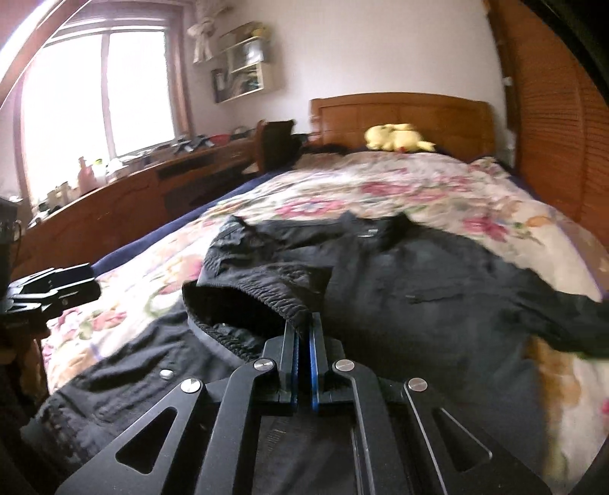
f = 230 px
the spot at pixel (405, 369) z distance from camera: 19.3 centimetres
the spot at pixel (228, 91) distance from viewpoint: 170.0 centimetres
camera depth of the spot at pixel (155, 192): 108.7 centimetres
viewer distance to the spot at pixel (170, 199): 126.2 centimetres
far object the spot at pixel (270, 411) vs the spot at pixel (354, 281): the spot at pixel (354, 281)
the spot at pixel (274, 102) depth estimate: 180.4 centimetres
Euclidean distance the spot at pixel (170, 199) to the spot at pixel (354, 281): 133.1 centimetres
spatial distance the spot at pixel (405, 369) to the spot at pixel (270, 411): 17.0 centimetres
